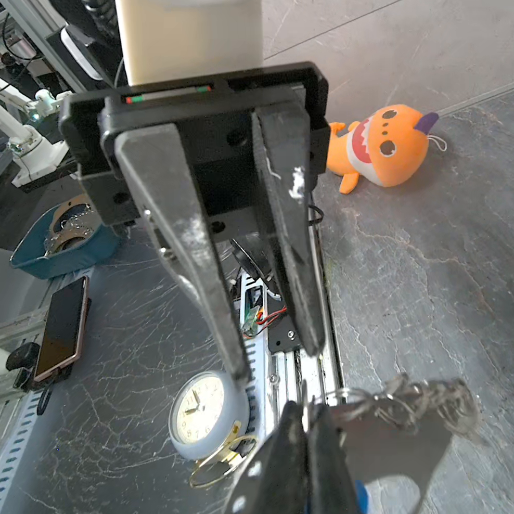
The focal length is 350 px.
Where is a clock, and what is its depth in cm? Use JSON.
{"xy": [210, 411], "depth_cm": 38.3}
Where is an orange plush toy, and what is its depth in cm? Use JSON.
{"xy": [380, 151], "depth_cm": 51.5}
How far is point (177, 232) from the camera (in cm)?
10.7
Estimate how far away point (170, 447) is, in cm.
42.4
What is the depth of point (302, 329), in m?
0.109
